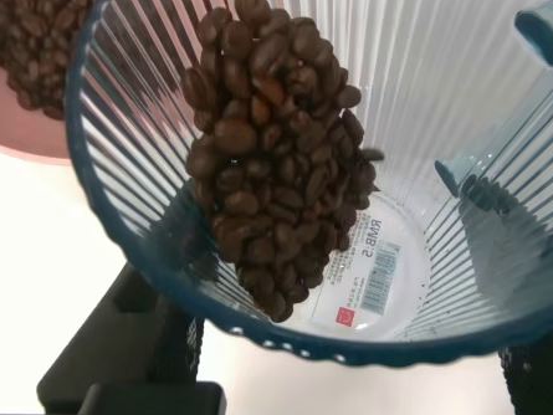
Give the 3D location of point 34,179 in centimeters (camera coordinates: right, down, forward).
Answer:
(-12.8, -1.5, 22.4)

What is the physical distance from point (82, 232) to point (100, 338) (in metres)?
0.179

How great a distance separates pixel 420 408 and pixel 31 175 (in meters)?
0.356

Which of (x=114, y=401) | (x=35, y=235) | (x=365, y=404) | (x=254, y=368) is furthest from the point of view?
(x=365, y=404)

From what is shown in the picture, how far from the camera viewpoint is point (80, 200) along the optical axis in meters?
0.234

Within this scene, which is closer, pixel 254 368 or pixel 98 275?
pixel 98 275

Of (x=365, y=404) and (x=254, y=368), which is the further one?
(x=365, y=404)

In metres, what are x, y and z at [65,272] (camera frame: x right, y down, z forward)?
(-0.119, 0.037, 0.238)

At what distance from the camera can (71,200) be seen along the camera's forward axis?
232 millimetres

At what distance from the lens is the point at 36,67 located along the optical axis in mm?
194

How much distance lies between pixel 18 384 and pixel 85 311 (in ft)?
0.174

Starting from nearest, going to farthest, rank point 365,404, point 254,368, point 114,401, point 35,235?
1. point 114,401
2. point 35,235
3. point 254,368
4. point 365,404

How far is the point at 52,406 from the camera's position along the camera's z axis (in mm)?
67

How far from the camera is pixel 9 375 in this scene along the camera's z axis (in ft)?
0.782

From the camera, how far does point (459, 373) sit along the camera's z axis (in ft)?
1.207

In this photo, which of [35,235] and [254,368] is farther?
[254,368]

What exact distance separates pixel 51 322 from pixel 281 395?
0.164 m

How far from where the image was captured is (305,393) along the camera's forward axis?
1.015ft

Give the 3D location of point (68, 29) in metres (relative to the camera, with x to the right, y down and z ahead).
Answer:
(-0.096, -0.083, 0.196)

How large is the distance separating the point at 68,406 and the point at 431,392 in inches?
14.49

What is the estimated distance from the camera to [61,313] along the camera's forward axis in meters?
0.242

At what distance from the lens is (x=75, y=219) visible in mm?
234

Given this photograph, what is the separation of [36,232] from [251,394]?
177 millimetres
